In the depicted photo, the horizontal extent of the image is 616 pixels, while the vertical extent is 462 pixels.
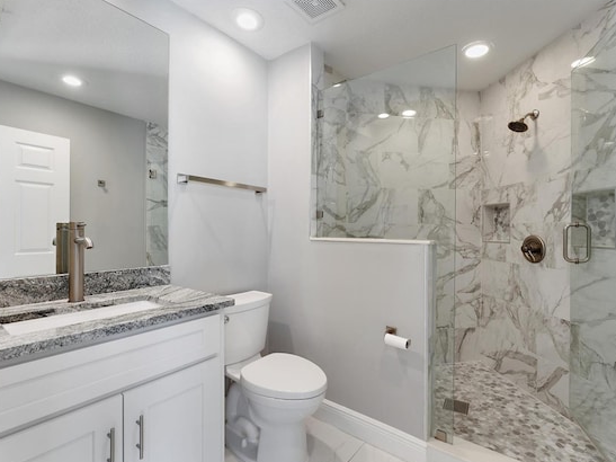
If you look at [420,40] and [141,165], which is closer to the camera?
[141,165]

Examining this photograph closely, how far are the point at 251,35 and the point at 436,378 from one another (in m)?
2.29

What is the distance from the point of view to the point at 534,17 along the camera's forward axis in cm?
167

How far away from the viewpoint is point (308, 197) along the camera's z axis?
78.1 inches

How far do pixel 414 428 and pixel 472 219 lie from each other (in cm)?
177

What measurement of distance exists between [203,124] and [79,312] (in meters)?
1.16

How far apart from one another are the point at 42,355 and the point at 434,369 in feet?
5.13

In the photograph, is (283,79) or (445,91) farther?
(283,79)

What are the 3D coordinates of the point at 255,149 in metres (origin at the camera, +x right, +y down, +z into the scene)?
(-0.36, -0.57, 2.12)

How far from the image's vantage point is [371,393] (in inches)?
65.1

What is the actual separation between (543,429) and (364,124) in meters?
2.14

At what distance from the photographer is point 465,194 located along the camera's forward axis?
2524 millimetres

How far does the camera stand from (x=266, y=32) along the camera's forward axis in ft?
6.17

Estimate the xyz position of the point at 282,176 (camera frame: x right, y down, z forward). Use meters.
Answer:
(-0.17, -0.39, 2.13)

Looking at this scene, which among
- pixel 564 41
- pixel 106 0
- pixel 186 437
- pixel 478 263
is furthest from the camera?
pixel 478 263

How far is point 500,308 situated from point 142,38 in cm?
301

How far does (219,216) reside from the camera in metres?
1.91

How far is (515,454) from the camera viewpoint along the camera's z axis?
1412 mm

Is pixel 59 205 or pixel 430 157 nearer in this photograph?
pixel 59 205

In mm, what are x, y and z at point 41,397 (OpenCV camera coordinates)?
(-716, 449, 851)

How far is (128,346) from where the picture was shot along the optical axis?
1016mm

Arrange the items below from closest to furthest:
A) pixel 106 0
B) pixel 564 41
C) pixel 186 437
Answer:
1. pixel 186 437
2. pixel 106 0
3. pixel 564 41

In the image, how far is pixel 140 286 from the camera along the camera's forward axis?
158 cm
